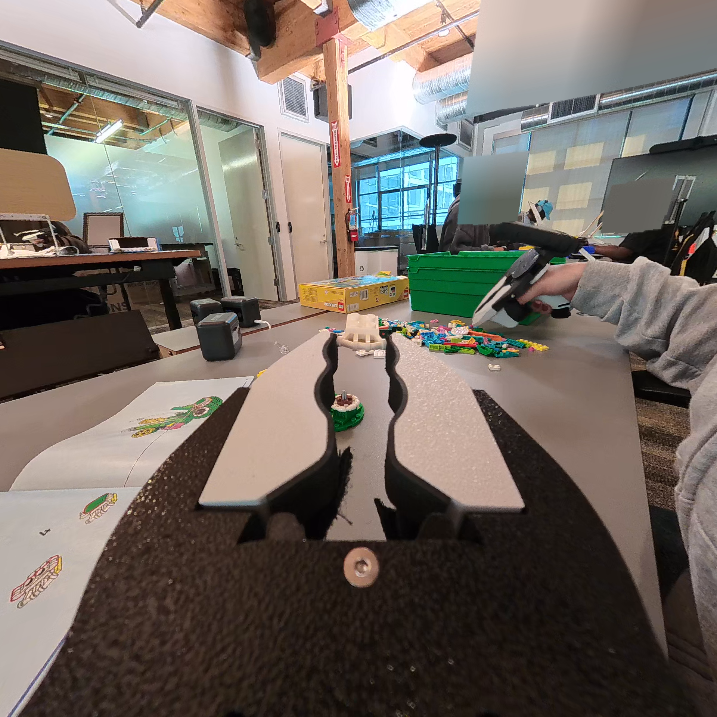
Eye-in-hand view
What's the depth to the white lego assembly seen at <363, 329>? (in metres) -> It's about 0.146 m away.
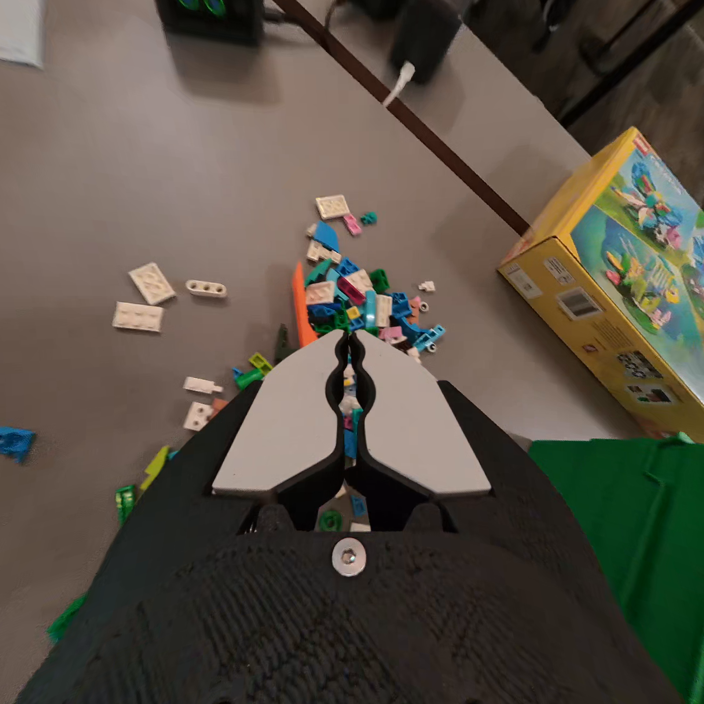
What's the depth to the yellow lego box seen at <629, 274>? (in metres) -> It's about 0.246 m away.
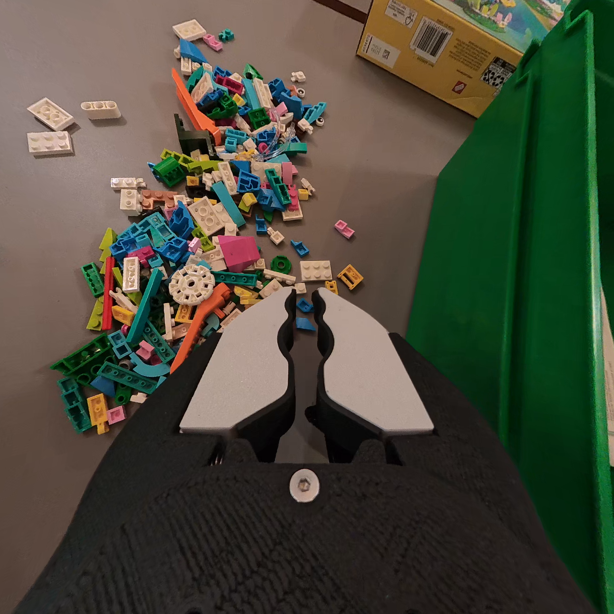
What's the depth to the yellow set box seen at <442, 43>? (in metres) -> It's about 0.246 m away.
